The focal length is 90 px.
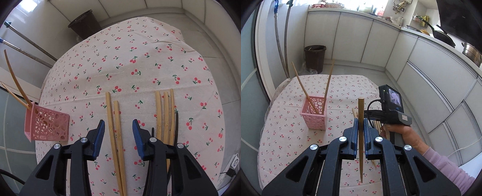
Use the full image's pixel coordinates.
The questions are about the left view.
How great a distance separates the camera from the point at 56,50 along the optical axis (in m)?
0.566

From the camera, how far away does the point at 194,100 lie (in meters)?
0.114

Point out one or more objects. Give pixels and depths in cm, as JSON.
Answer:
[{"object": "cherry-print cloth", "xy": [128, 60], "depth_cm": 17.5}]

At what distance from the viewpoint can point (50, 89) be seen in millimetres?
294

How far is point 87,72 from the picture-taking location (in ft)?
0.700

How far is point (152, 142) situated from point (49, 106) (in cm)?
34.1

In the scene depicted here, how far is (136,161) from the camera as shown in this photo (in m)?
0.122

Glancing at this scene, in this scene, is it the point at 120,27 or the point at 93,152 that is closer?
the point at 93,152

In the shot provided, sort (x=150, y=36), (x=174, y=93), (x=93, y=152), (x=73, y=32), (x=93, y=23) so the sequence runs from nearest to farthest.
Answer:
1. (x=93, y=152)
2. (x=174, y=93)
3. (x=150, y=36)
4. (x=93, y=23)
5. (x=73, y=32)

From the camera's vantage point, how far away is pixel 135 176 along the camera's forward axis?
112 millimetres

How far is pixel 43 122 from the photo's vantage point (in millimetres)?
137

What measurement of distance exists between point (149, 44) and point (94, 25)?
731 mm

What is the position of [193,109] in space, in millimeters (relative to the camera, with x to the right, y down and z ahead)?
(117, 15, 111)

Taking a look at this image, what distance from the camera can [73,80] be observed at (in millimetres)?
226

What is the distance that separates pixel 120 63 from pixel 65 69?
0.213 m

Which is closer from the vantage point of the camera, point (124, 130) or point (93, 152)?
point (93, 152)

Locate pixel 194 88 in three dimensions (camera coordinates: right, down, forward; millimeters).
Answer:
(128, -18, 118)

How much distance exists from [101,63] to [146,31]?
0.483 feet
